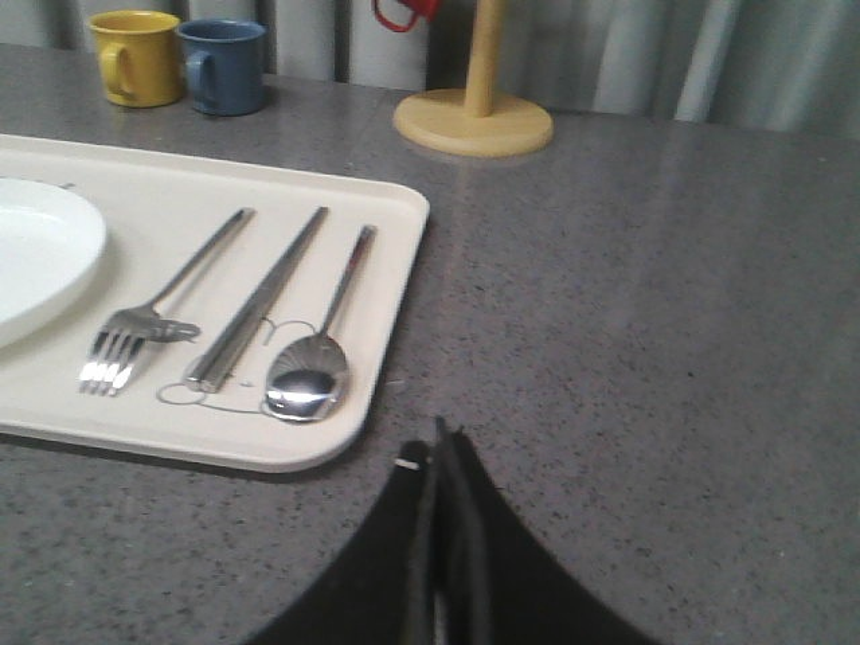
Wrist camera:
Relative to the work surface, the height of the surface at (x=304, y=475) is 0.0 inches.
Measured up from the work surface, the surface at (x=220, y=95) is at 0.8 inches.
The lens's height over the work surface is 8.4 inches.
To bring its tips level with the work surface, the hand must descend 4.8 inches.
